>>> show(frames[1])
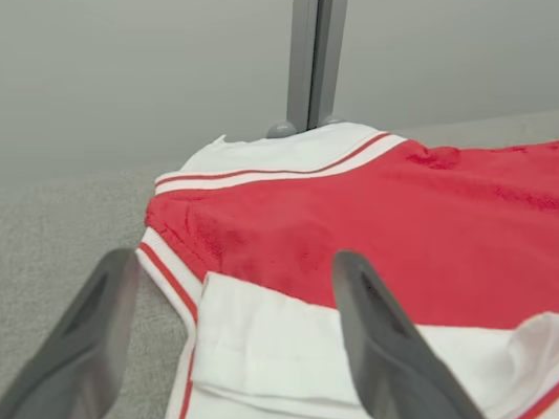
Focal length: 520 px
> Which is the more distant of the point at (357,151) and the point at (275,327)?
The point at (357,151).
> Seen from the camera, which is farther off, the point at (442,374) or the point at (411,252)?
The point at (411,252).
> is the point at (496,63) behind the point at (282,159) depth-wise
Yes.
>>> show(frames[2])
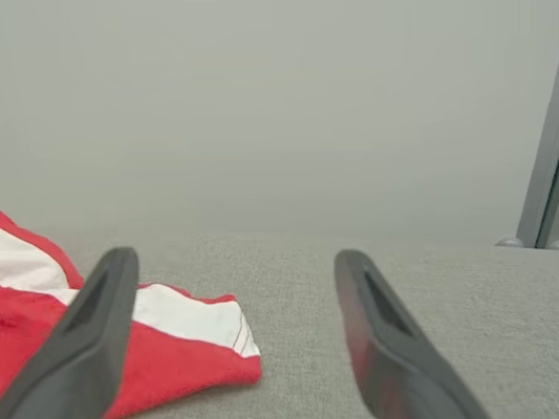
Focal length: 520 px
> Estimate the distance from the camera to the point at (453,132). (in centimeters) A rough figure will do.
69 cm.
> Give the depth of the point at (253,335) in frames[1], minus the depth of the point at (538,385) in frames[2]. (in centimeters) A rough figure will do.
-11 cm.
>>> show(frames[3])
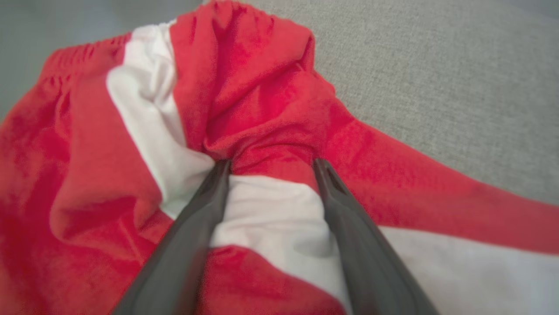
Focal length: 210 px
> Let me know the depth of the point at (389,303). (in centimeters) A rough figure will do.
5 cm.
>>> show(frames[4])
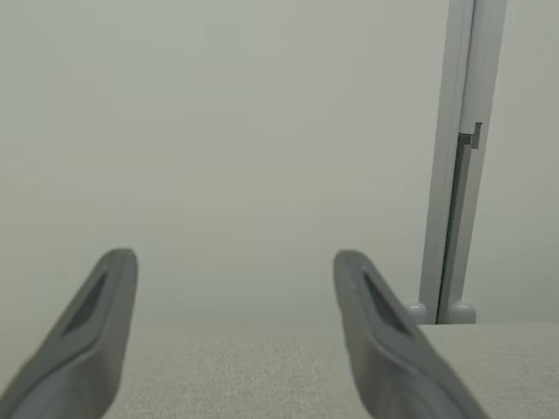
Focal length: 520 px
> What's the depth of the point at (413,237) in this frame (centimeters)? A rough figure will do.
72 cm.
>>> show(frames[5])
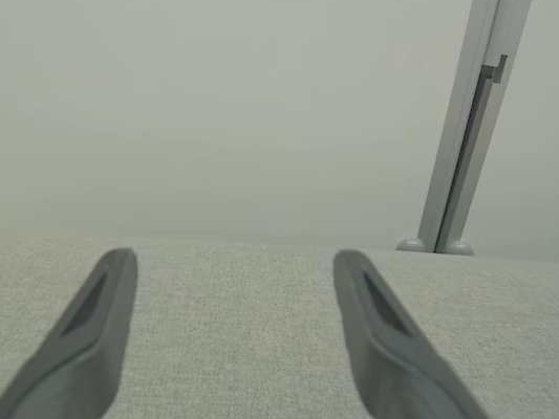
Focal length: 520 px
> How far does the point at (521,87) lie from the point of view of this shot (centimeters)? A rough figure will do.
66 cm.
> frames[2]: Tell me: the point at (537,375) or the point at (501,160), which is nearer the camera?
The point at (537,375).
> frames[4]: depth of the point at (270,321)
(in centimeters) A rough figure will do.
75 cm.
